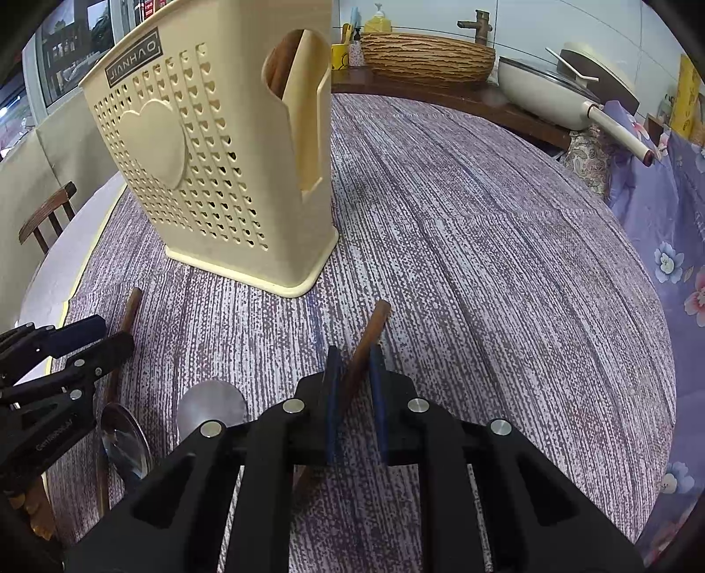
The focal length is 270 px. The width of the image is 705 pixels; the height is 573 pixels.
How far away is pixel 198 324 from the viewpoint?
0.461 ft

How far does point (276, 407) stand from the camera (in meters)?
0.07

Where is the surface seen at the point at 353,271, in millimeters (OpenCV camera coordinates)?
(0, -8, 162)

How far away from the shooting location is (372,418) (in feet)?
0.36

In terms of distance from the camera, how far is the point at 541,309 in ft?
0.46

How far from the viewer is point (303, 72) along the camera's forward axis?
7.9 centimetres

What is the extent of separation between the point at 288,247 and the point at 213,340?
2.69 inches

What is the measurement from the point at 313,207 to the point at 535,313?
0.472 feet

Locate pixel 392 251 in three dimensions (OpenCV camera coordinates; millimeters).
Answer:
(25, -21, 171)

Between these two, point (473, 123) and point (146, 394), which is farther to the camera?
point (473, 123)

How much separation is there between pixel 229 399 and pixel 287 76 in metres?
0.14

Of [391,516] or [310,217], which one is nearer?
[391,516]

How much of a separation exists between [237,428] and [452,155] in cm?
30.0

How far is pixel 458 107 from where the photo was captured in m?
0.47

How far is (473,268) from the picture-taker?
16.2cm

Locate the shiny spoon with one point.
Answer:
[126, 443]

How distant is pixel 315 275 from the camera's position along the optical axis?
156 millimetres
